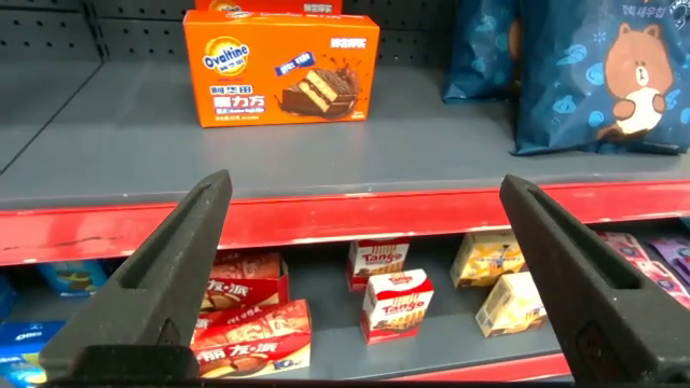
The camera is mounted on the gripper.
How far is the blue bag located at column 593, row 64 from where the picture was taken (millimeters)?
321 mm
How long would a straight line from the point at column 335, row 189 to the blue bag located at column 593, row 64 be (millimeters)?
267 mm
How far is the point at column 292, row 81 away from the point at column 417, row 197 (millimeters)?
163 mm
